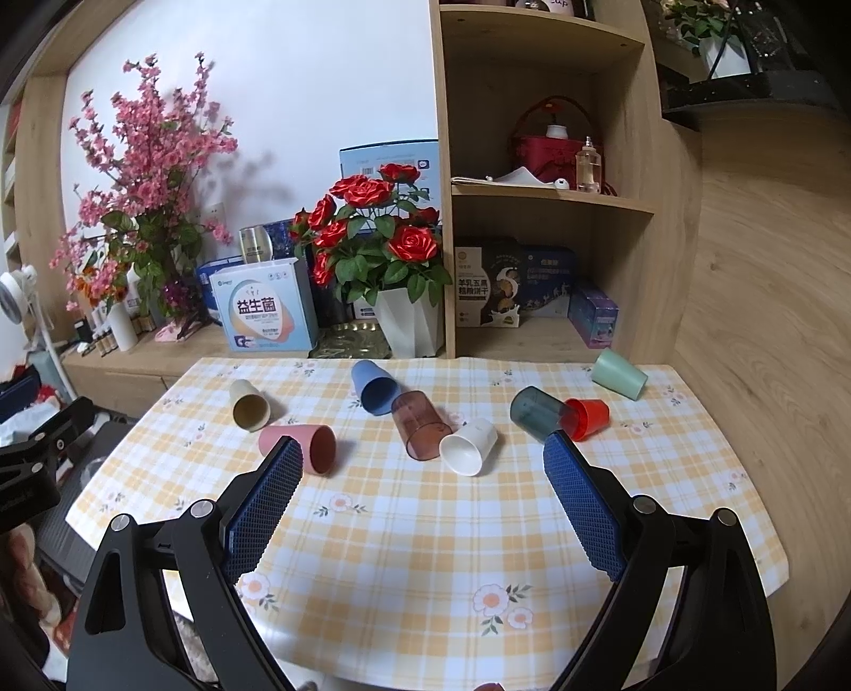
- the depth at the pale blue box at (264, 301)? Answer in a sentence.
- The distance between the camera and the pale blue box at (264, 301) comes out to 76.8 cm.
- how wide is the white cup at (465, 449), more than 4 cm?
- Yes
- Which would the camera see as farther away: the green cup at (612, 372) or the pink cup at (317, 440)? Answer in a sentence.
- Between the green cup at (612, 372) and the pink cup at (317, 440), the more distant from the lens is the green cup.
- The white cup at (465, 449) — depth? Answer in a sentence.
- The camera sees the white cup at (465, 449) at a depth of 43.8 cm.
